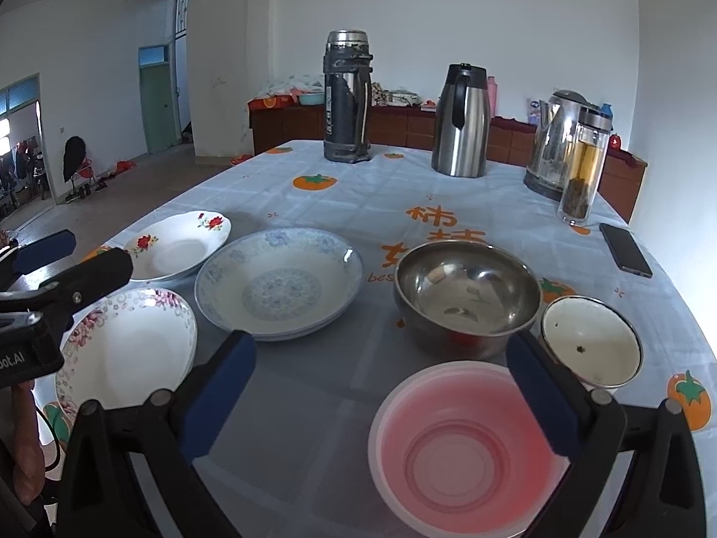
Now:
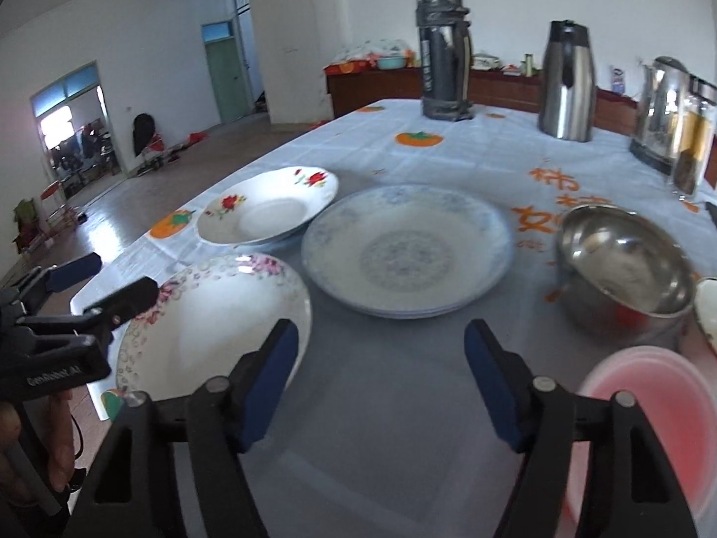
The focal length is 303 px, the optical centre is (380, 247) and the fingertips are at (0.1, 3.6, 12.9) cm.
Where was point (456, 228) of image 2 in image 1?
[324, 266]
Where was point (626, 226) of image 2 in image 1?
[473, 257]
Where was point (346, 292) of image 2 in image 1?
[227, 321]
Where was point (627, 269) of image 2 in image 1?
[474, 294]
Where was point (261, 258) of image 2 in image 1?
[164, 292]
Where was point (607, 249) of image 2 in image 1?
[453, 278]
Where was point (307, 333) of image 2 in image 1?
[193, 355]
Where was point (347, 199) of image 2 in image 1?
[237, 242]
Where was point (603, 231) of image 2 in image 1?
[449, 263]
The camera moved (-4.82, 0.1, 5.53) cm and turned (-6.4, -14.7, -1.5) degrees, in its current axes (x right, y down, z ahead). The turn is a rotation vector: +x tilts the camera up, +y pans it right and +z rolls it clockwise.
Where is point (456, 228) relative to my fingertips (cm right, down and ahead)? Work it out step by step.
Same point in image 1: (324, 266)
Lens distortion: small
Without the rotation = (324, 266) rotated by (6.4, 14.7, 1.5) degrees = (402, 231)
Disparity in x = 402 - 456 = -54 px
Pixels from centre = 402 - 380 = 22 px
Depth = (focal length × move right - pixels from centre × move ahead) / disparity = (303 × (-4.82) - 22 × 5.53) / (-54) = (-1460.46 - 121.66) / (-54) = -1582.12 / (-54) = 29.3 cm
Right of the camera ≈ 7.6 cm
Down from the camera ≈ -1.8 cm
Offset = (right, down, depth) - fingertips = (7.6, -1.8, 29.3) - (0.1, 3.6, 12.9) = (7.5, -5.4, 16.4) cm
Between the fingers? no
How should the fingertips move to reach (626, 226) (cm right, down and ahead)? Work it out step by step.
Same point in image 1: (473, 257)
Lens distortion: too large to triangulate
Depth ≈ 19.5 cm
Right of the camera ≈ 21.1 cm
Down from the camera ≈ -1.7 cm
Offset = (right, down, depth) - fingertips = (21.1, -1.7, 19.5) - (0.1, 3.6, 12.9) = (21.0, -5.3, 6.6) cm
Between the fingers? no
